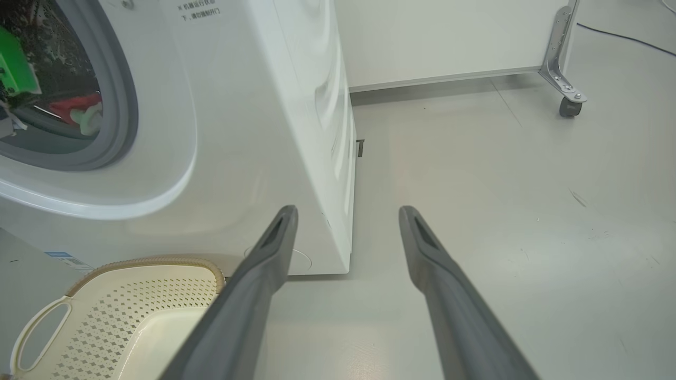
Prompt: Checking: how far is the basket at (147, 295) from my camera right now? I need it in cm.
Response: Somewhere near 43.9 centimeters.

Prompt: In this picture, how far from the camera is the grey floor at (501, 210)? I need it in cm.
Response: I'd estimate 47.8 centimeters.

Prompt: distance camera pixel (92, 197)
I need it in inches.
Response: Roughly 13.2 inches from the viewpoint.

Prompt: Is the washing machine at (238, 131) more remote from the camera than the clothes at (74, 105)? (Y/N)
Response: N

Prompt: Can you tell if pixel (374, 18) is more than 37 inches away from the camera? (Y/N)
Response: N

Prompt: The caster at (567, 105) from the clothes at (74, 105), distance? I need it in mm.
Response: Straight line: 966 millimeters.

